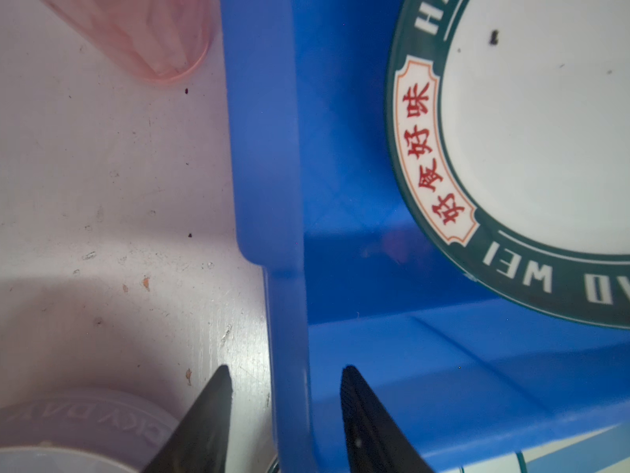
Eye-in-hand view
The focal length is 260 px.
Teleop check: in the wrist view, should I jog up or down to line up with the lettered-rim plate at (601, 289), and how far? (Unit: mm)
up 9 millimeters

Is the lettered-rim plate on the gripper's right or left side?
right

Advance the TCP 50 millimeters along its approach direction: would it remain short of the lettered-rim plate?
nope

